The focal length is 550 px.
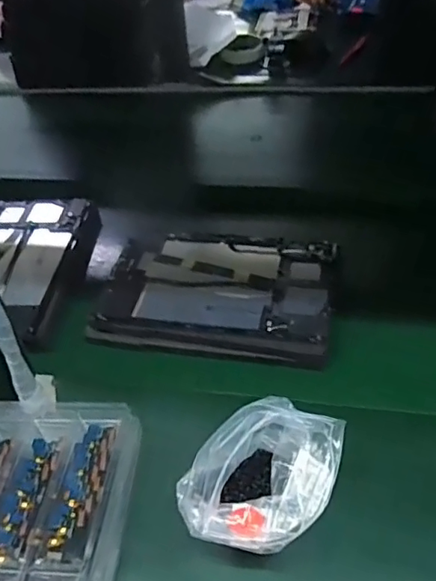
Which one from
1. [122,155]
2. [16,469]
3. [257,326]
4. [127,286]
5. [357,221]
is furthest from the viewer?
[122,155]

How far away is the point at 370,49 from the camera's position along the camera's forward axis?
940 millimetres

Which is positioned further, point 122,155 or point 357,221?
point 122,155

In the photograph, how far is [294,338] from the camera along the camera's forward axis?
1.729 ft

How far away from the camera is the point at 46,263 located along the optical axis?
641 millimetres

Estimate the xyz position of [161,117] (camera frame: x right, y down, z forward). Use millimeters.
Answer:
(-103, -316, 1038)

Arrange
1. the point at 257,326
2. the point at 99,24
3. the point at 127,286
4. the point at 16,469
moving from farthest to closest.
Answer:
the point at 99,24
the point at 127,286
the point at 257,326
the point at 16,469

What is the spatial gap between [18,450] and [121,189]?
737 millimetres

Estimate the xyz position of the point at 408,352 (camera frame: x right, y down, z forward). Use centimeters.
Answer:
(17.8, 5.8, 51.4)

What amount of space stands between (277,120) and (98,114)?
1.103 feet

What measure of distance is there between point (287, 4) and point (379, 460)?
1089mm

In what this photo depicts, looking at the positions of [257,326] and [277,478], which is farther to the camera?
[257,326]

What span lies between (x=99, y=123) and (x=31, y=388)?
2.337ft

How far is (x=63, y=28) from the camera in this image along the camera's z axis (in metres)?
0.984

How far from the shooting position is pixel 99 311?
0.577 m

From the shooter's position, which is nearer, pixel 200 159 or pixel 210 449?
pixel 210 449

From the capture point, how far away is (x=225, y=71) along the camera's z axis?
105.2 cm

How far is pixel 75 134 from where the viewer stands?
1.082 m

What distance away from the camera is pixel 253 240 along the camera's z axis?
635 mm

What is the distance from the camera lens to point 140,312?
1.840 ft

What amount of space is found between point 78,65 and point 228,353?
71.7 cm

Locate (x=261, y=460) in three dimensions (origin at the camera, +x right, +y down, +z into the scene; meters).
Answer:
(0.035, 0.136, 0.436)

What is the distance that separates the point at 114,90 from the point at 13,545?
2.779ft
